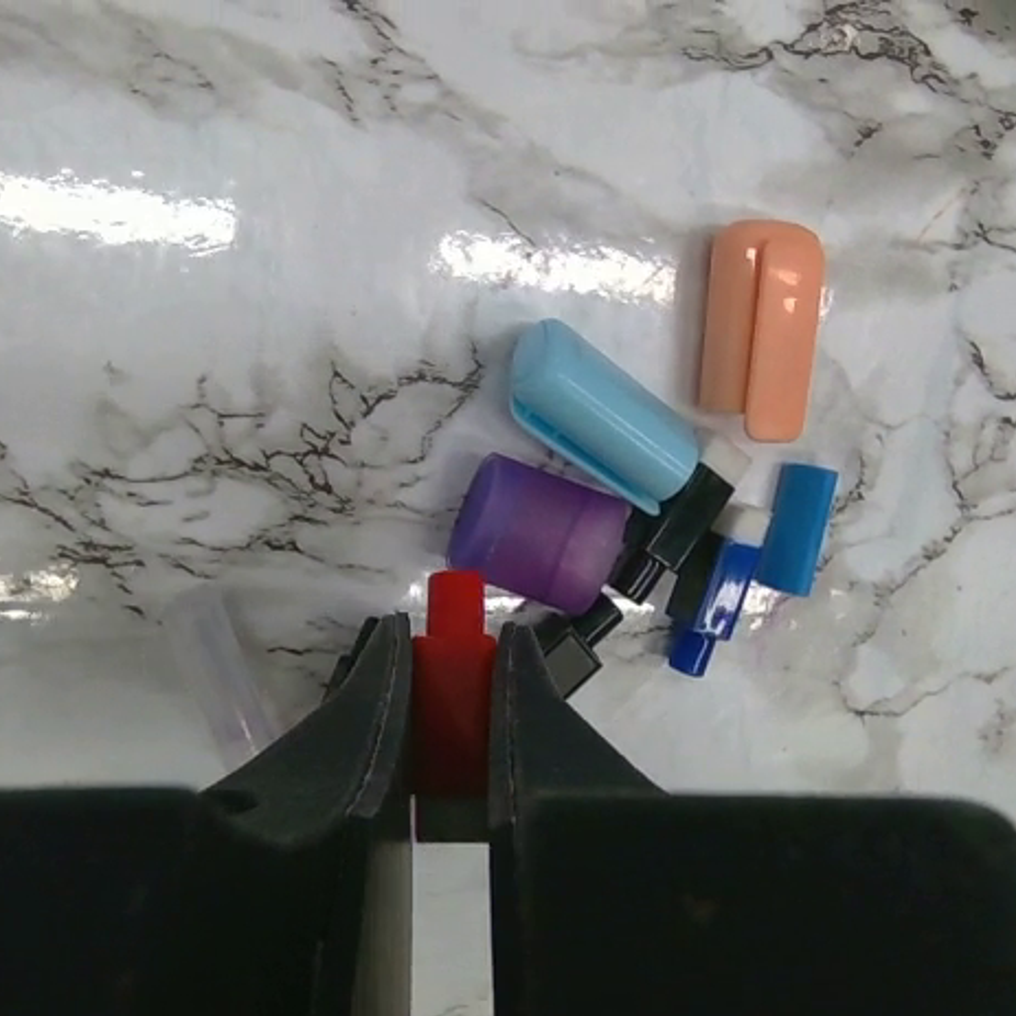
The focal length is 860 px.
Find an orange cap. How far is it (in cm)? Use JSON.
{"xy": [766, 262], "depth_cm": 17.2}
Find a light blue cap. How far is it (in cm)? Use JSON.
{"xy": [571, 396], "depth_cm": 16.2}
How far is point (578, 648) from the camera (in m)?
0.184
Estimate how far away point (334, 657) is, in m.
0.180
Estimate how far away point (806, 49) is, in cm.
18.2
